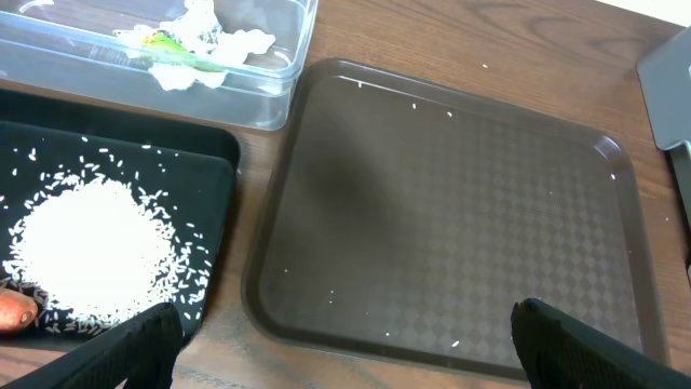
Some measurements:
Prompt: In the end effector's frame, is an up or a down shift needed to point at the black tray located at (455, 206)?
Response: down

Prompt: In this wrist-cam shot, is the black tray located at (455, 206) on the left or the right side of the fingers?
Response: right

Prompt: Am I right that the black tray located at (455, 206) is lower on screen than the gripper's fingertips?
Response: no

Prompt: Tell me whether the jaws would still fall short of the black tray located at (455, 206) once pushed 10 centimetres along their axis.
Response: yes

